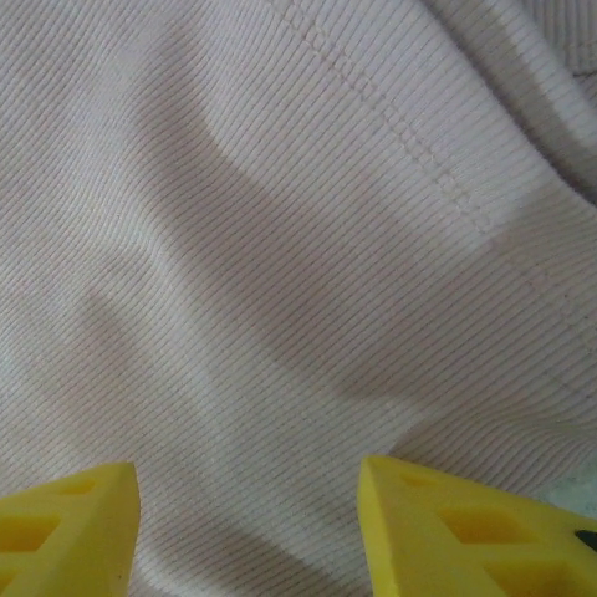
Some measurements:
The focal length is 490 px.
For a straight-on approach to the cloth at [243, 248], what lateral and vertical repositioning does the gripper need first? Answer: left: 0.1 cm, then up: 3.8 cm
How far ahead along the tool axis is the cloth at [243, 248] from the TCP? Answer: 2.9 cm
